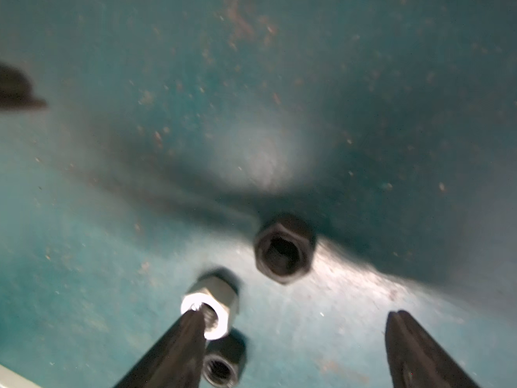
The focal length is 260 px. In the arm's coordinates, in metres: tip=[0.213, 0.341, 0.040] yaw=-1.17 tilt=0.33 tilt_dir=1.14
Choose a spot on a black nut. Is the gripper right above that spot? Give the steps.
Black nut: at (285, 240)
Going straight down, the gripper lands at: (305, 281)
Offset right in the image ≈ -0.008 m
Offset up in the image ≈ 0.022 m
Image right, in the arm's axes = (cos(yaw), sin(yaw)) = (cos(-1.17), sin(-1.17)) = (0.390, -0.921)
Image up, in the arm's axes = (-sin(yaw), cos(yaw)) = (0.921, 0.390)
Move = offset right · image right + offset up · image up = -0.008 · (0.390, -0.921) + 0.022 · (0.921, 0.390) = (0.017, 0.016) m
Target = tip + move = (0.213, 0.341) + (0.017, 0.016) = (0.230, 0.357) m
Length of the move = √(0.017² + 0.016²) = 0.023 m
Lined up (within 0.02 m)? 0.023 ≥ 0.02, so no
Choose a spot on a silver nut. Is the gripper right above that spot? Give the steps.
Silver nut: at (213, 297)
Going straight down, the gripper lands at: (305, 281)
Offset right in the image ≈ -0.042 m
Offset up in the image ≈ -0.007 m
Image right, in the arm's axes = (cos(yaw), sin(yaw)) = (cos(-1.17), sin(-1.17)) = (0.390, -0.921)
Image up, in the arm's axes = (-sin(yaw), cos(yaw)) = (0.921, 0.390)
Move = offset right · image right + offset up · image up = -0.042 · (0.390, -0.921) + (-0.007) · (0.921, 0.390) = (-0.023, 0.036) m
Target = tip + move = (0.213, 0.341) + (-0.023, 0.036) = (0.190, 0.377) m
Length of the move = √((-0.023)² + 0.036²) = 0.043 m
Lined up (within 0.02 m)? 0.043 ≥ 0.02, so no
